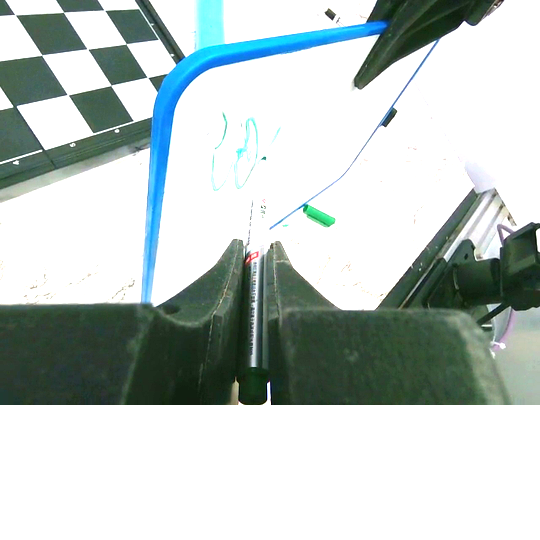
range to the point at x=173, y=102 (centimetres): 11.0
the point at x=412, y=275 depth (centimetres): 46.3
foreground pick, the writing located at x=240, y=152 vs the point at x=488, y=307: writing located at x=240, y=152
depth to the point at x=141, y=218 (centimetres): 27.6
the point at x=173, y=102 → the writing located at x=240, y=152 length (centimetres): 6.5
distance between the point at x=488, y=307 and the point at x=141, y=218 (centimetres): 51.7
